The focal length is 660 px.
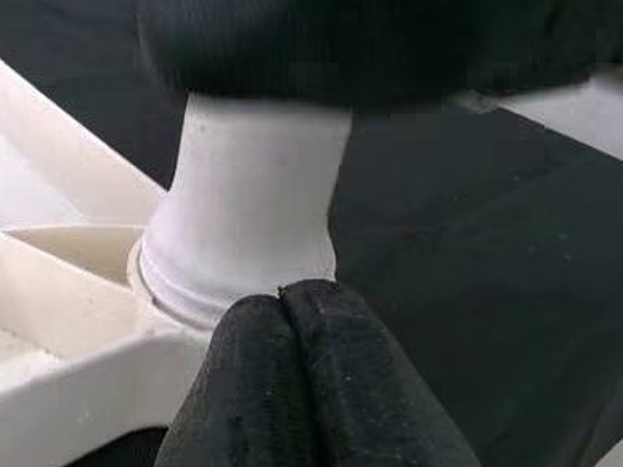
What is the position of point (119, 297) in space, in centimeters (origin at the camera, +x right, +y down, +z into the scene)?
(-4.8, 1.6, 16.0)

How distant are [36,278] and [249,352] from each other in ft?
0.38

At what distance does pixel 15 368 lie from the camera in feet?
0.56

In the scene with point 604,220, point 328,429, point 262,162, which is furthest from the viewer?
point 604,220

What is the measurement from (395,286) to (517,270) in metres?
0.07

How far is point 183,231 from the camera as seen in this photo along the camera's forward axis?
0.16 m

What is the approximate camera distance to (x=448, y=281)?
0.28 meters

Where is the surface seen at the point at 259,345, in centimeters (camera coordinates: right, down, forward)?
(-0.6, 1.3, 7.6)

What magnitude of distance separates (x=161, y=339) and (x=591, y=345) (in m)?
0.19

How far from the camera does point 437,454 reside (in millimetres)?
62

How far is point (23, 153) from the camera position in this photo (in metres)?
0.26

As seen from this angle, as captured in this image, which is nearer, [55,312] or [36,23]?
[55,312]

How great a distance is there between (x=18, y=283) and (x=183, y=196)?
2.22 inches

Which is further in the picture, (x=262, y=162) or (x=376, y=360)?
(x=262, y=162)

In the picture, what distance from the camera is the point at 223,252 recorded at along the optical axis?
15.6 cm

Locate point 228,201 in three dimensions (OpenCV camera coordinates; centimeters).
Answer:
(-1.9, -0.7, 15.1)

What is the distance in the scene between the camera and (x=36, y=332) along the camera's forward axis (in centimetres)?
17.6

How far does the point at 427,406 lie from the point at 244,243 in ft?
0.30

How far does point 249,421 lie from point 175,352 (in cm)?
9.6

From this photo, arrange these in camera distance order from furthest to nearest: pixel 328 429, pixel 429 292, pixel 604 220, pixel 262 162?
pixel 604 220 → pixel 429 292 → pixel 262 162 → pixel 328 429

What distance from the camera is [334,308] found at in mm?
83

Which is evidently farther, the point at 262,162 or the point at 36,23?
the point at 36,23

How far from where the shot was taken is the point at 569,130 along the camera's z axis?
18.68 inches
